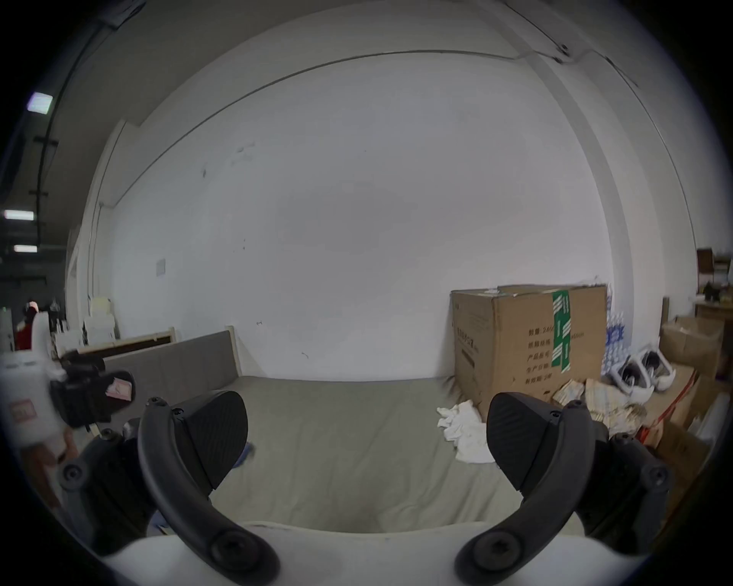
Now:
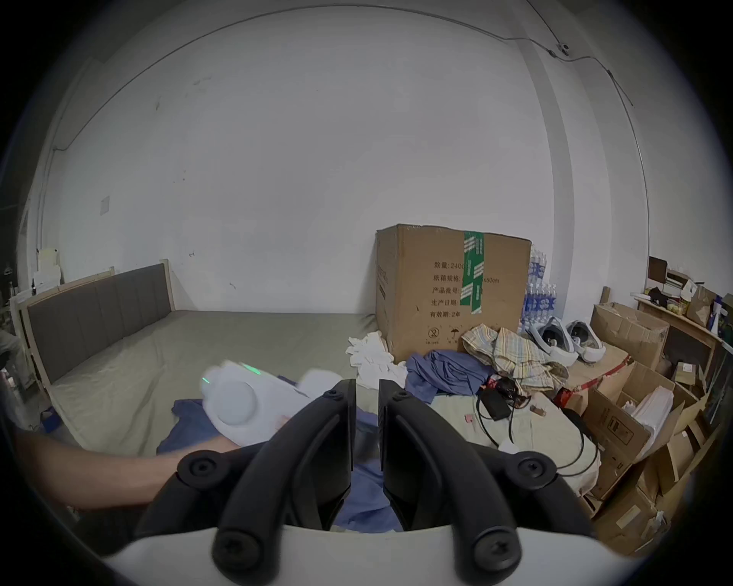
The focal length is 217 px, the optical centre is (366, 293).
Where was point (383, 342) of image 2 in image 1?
[475, 411]
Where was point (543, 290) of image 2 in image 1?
[612, 322]
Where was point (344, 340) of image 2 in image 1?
[433, 412]
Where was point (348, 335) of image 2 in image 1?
[436, 405]
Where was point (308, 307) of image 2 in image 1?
[386, 374]
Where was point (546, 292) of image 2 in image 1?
[616, 322]
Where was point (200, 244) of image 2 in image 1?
[267, 313]
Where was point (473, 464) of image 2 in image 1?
on the gripper
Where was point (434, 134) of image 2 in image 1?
[489, 180]
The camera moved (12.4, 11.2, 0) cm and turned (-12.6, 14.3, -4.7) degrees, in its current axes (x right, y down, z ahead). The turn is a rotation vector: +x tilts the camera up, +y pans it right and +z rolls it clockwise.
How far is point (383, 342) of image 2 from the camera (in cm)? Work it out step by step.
Same point in image 1: (475, 411)
Lens distortion: too large to triangulate
Depth ≈ 83.0 cm
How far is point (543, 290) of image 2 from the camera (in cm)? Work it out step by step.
Same point in image 1: (612, 322)
Lens distortion: too large to triangulate
Depth ≈ 115.6 cm
